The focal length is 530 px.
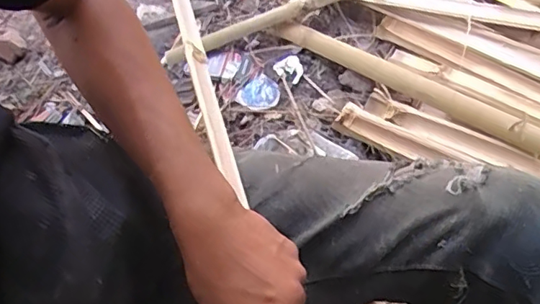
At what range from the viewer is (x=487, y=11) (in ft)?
2.699

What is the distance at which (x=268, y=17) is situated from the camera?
0.949 metres

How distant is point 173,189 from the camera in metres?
0.407

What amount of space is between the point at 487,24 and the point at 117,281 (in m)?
0.668

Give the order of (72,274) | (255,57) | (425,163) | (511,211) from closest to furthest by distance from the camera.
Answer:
(72,274), (511,211), (425,163), (255,57)

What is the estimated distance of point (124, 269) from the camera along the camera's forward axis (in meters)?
0.423

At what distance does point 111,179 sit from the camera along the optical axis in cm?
45.7

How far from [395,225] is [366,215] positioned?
26mm

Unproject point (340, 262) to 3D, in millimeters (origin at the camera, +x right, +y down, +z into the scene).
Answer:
(62, 97, 470)

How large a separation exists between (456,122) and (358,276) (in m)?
0.386

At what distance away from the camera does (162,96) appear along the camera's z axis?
1.460 feet

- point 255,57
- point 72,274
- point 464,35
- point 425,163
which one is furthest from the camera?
point 255,57

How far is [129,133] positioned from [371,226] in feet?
0.716

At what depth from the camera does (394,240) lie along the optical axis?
0.457m

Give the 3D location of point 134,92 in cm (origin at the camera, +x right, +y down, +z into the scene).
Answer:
(-11.1, -4.9, 43.6)

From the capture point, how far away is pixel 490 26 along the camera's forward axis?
2.659 ft

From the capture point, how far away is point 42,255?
388mm

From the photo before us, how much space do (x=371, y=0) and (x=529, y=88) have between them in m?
0.291

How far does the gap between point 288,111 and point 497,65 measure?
1.054 feet

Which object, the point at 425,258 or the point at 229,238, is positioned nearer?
the point at 229,238

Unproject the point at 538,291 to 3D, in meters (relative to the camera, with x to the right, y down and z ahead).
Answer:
(0.221, 0.115, 0.439)

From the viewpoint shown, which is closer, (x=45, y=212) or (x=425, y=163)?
(x=45, y=212)

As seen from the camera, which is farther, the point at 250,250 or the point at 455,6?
the point at 455,6
